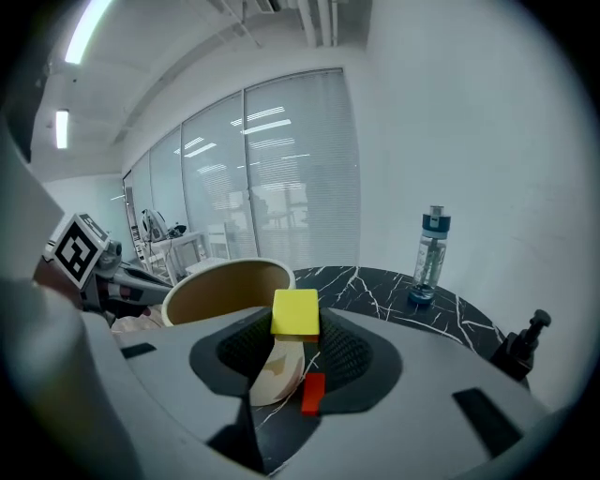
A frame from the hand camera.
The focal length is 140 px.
| excess range of point column 307, row 136 relative to the yellow block at column 294, row 312 | 1050 mm |
| sensor-to-point column 297, row 171 distance | 1252 mm |
| farthest of point column 356, row 342 and point column 405, row 322 | point column 405, row 322 |
| point column 430, row 232 depth from viewpoint | 263 mm |
| d(the yellow block at column 294, row 312, point column 356, row 342) | 48 mm |
| farther from lens, point column 265, row 299 or point column 381, row 187 | point column 381, row 187 |
